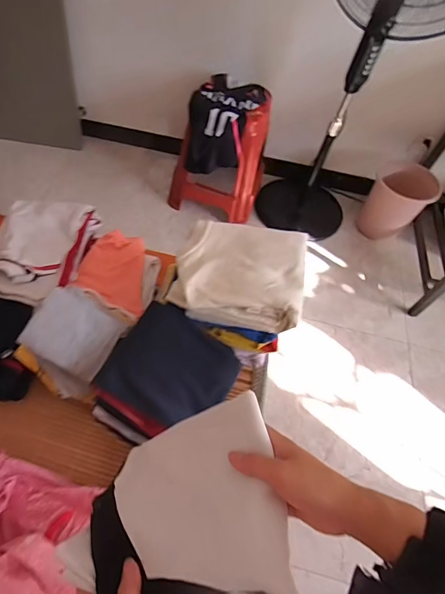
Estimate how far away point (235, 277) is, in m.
0.668
